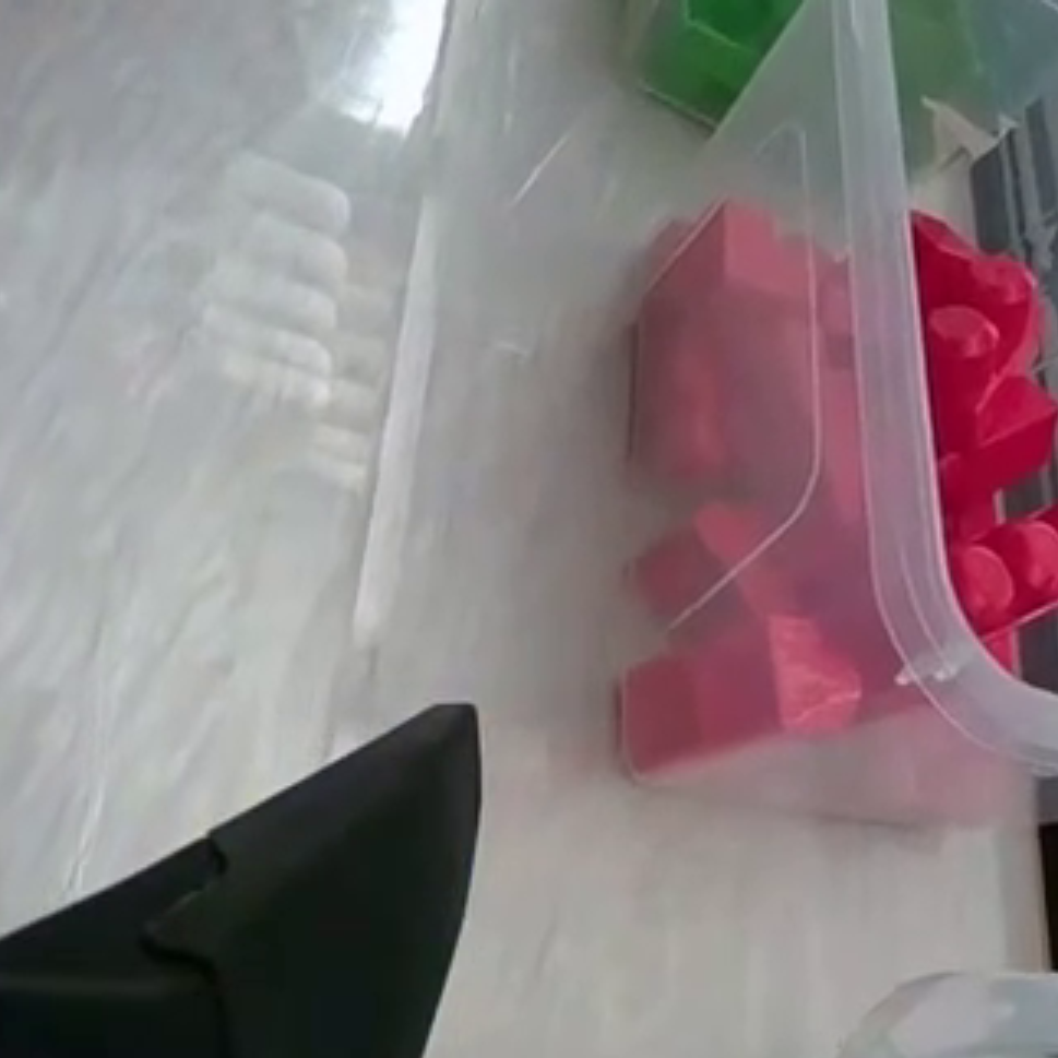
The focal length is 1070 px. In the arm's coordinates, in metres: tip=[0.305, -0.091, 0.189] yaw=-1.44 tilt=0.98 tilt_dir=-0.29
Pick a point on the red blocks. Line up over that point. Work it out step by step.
Red blocks: pixel (784, 492)
Where the gripper would land: (303, 998)
Gap right in the image ≈ 0.074 m
Gap up in the image ≈ 0.112 m
Image right, in the arm's axes = (cos(yaw), sin(yaw)) = (cos(-1.44), sin(-1.44)) = (0.130, -0.991)
Image up, in the arm's axes = (-sin(yaw), cos(yaw)) = (0.991, 0.130)
Move = gap right × image right + gap up × image up = 0.074 × (0.130, -0.991) + 0.112 × (0.991, 0.130) = (0.121, -0.059) m
Goal = tip + move = (0.305, -0.091) + (0.121, -0.059) = (0.426, -0.150) m
Length of the move = √(0.121² + (-0.059)²) = 0.135 m
Lined up to begin with (within 0.02 m)? 0.135 ≥ 0.02, so no
